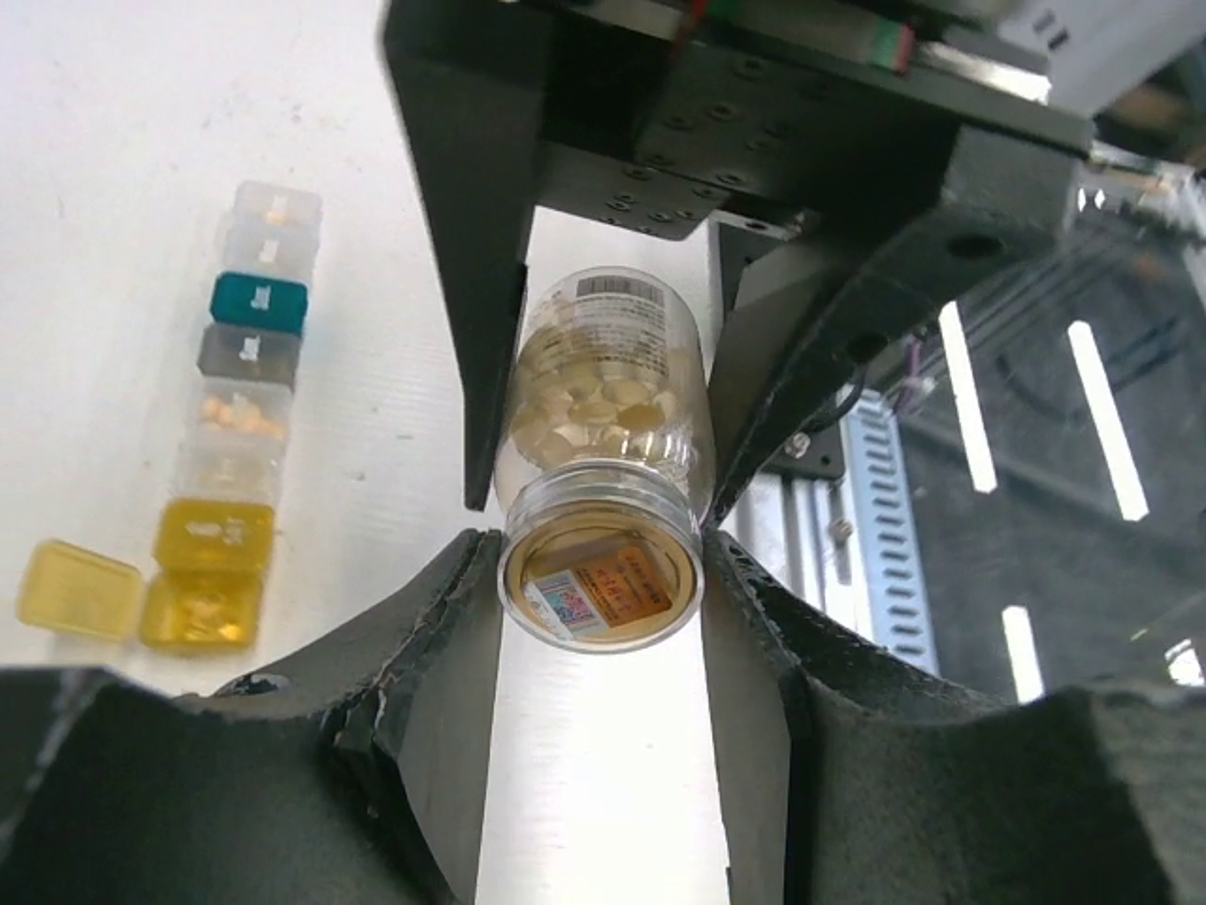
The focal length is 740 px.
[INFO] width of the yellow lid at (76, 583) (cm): 2.8
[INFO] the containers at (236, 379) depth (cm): 32.0
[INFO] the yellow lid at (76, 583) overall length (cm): 4.1
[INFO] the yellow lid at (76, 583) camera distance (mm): 251
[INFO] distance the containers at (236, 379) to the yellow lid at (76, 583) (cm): 10.6
